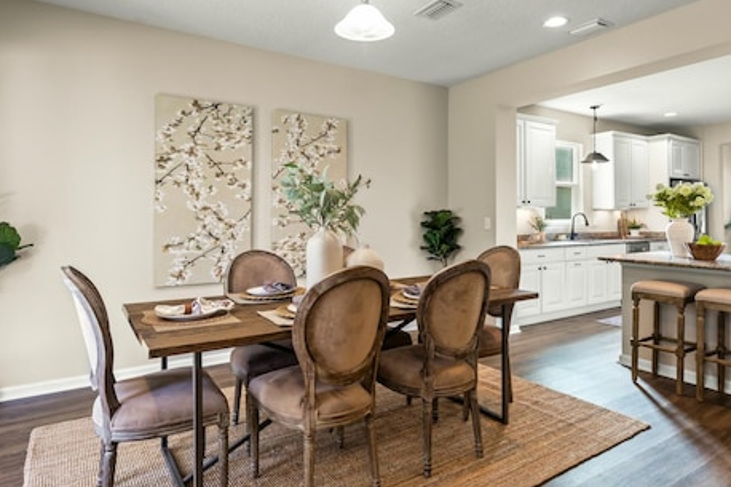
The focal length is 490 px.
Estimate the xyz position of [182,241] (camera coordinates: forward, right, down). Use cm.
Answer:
(401, -147, -2)

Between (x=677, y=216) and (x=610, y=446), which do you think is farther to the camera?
(x=677, y=216)

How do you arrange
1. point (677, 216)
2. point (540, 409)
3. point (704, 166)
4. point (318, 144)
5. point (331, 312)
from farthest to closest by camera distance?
point (704, 166)
point (318, 144)
point (677, 216)
point (540, 409)
point (331, 312)

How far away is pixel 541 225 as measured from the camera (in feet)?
21.4

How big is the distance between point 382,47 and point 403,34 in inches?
14.1

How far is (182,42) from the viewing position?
13.0 ft

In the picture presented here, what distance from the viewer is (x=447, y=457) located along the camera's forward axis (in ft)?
8.50

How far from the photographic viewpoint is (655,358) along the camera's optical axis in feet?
12.7

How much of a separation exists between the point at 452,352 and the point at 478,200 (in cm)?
311

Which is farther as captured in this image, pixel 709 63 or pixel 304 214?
pixel 709 63

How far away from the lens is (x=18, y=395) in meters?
3.49

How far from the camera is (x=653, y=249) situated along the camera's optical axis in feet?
23.0

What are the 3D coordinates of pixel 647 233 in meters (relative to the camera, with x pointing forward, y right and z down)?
(7.41, 4.29, -0.16)

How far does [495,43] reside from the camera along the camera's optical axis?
164 inches

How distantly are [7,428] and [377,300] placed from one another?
2.48 m

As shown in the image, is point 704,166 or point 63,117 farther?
point 704,166

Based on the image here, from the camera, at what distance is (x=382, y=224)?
17.0 ft

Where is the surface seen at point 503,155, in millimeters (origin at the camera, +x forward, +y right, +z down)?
(5134, 1464, -935)

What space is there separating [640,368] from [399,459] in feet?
8.29

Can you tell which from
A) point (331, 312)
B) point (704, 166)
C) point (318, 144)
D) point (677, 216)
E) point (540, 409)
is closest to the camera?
point (331, 312)

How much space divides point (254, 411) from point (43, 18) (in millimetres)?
3122

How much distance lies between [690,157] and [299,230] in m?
6.60

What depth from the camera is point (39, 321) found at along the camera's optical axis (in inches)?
139
